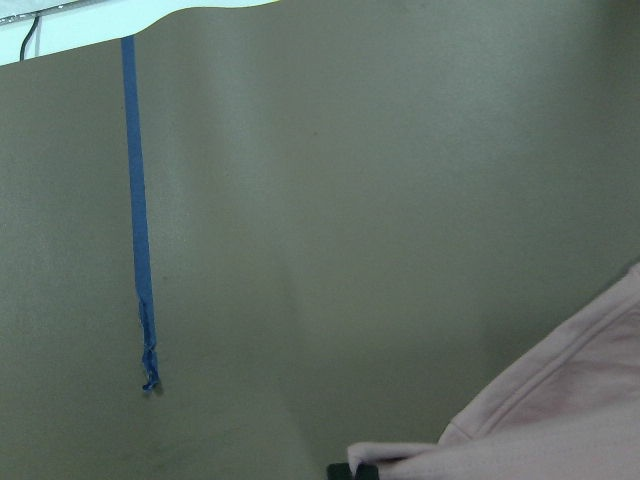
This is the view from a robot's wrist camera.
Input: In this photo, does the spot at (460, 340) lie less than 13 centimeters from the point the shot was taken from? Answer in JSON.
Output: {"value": false}
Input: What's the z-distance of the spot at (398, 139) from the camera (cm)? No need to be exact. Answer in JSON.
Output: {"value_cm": 30}
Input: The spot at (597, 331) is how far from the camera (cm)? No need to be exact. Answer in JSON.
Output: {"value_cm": 23}
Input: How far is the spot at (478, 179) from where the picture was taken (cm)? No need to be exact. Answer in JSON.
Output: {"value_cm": 28}
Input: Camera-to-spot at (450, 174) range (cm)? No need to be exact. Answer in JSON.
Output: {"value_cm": 28}
